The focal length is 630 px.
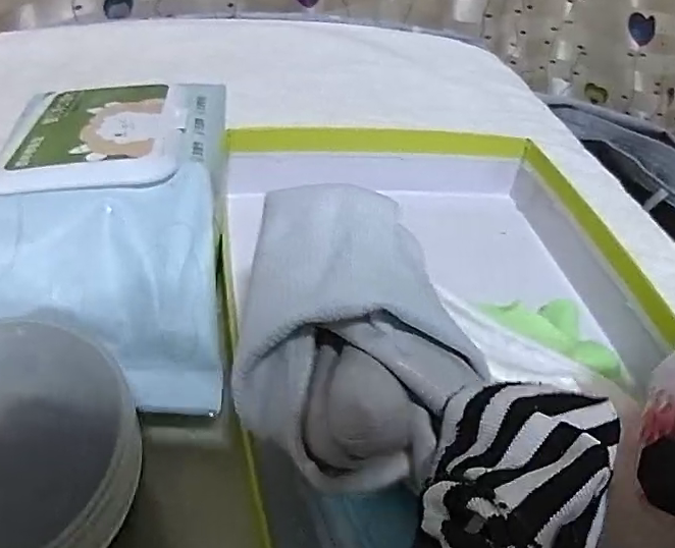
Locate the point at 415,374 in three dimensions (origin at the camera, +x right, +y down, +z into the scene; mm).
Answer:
(16, 21, 127)

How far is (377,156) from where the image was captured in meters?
0.29

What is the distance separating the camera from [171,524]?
16.4cm

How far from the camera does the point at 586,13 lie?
767 mm

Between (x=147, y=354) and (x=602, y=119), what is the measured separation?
652 mm

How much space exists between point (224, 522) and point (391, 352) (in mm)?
78

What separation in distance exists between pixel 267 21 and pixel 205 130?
1.057ft

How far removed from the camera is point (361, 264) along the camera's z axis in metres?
0.14

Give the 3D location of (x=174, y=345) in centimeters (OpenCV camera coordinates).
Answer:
(-4.5, 1.8, 16.6)

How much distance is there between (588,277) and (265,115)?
8.17 inches

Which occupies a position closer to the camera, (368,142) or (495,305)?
(495,305)

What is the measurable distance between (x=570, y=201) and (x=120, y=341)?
0.659 ft

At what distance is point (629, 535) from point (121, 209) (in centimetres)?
18.1

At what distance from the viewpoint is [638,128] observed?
683 mm

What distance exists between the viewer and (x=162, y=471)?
6.91 inches

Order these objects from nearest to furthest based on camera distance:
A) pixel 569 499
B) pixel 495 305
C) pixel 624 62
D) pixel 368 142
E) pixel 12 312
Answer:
pixel 569 499 < pixel 12 312 < pixel 495 305 < pixel 368 142 < pixel 624 62

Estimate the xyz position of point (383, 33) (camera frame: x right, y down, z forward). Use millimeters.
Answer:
(30, -206, 510)

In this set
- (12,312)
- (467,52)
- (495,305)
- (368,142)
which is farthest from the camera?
(467,52)

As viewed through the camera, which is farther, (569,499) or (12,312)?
(12,312)

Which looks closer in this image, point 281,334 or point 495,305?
point 281,334

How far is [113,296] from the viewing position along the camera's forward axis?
6.49 inches

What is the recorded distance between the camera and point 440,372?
13.0 cm

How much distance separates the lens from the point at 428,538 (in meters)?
0.10
